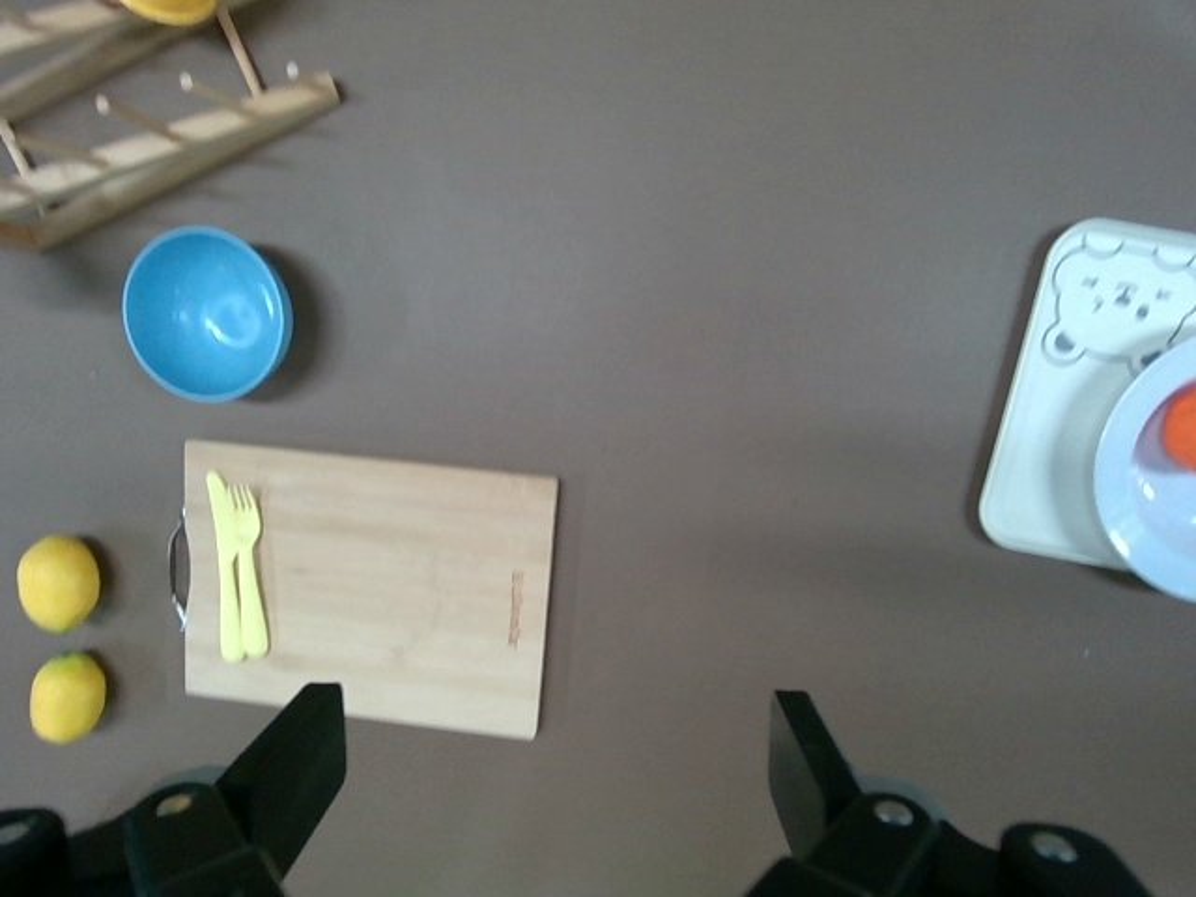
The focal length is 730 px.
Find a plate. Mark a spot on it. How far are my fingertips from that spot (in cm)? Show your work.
Where the fingertips would meet: pixel (558, 730), depth ≈ 16.4 cm
Plate: pixel (1144, 490), depth ≈ 59.2 cm
Ahead = object depth - fingertip depth = 59.2 - 16.4 = 42.8 cm
Right of the fingertips ≈ 45.7 cm
Down from the fingertips ≈ -3.4 cm
Total distance = √(ahead² + right² + down²) = √(42.8² + 45.7² + (-3.4)²) = 62.7 cm
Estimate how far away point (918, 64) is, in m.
0.558
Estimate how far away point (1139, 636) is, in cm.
61.2
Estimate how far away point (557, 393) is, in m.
0.615
